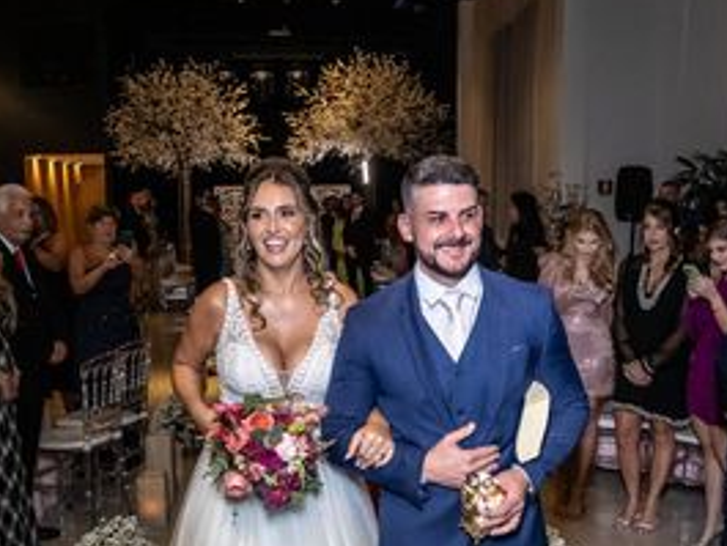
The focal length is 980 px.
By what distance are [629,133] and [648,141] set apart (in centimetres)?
23

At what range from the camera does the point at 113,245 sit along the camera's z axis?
7.10m

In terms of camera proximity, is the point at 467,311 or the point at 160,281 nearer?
the point at 467,311

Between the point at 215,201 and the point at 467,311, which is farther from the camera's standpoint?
the point at 215,201

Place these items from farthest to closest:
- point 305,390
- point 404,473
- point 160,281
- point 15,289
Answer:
point 160,281 > point 15,289 > point 305,390 > point 404,473

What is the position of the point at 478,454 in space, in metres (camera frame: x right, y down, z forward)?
(0.28, 0.45, 2.36)

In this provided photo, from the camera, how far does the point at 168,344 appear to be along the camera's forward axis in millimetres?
12591

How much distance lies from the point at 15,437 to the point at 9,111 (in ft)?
43.6

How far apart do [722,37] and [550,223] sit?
289 centimetres

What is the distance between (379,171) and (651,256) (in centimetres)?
1243

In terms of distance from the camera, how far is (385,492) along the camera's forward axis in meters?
2.57

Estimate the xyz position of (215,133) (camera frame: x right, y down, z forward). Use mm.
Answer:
(-2309, -2125, 15580)

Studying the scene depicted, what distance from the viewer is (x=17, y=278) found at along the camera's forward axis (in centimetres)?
533

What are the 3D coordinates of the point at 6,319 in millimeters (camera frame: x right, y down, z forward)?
(-1741, 234, 4755)

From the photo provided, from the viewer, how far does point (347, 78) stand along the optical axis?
15896mm

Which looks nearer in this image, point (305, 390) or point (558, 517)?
point (305, 390)

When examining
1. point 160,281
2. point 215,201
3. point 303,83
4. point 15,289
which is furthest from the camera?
point 303,83

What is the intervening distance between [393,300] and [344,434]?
381mm

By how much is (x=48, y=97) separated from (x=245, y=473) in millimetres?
15364

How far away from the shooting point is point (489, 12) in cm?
1590

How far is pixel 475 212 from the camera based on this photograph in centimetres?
255

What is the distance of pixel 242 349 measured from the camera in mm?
3145

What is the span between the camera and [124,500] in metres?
6.45
